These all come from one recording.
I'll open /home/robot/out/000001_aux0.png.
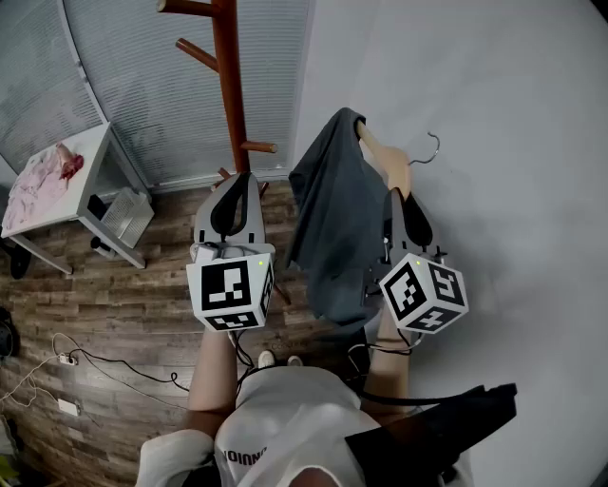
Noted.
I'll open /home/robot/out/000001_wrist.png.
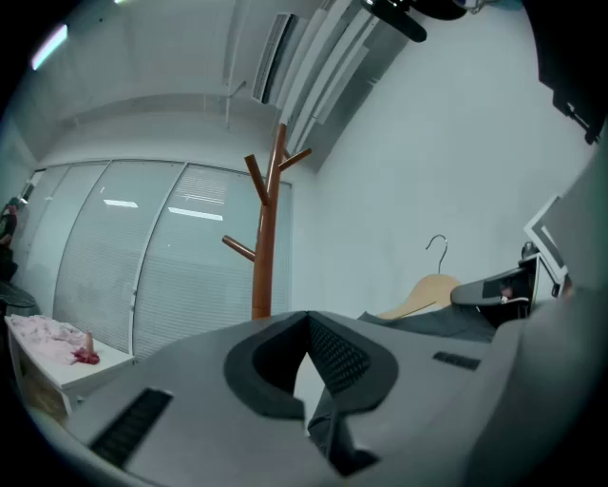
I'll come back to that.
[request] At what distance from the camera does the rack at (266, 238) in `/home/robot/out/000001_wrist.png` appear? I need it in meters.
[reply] 0.24 metres.
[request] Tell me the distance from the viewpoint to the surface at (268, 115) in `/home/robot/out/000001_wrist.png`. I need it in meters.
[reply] 1.49 metres.
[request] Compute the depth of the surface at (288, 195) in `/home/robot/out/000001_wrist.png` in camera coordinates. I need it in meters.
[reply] 1.30 metres.
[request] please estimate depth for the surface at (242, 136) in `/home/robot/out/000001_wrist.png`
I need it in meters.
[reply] 1.37 metres.
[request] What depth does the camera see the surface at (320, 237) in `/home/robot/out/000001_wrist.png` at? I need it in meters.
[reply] 1.23 metres.
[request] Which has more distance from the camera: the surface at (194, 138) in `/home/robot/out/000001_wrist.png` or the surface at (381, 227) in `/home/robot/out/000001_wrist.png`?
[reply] The surface at (194, 138) in `/home/robot/out/000001_wrist.png`.
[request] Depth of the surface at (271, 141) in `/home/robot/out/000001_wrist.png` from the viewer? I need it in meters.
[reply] 1.51 metres.
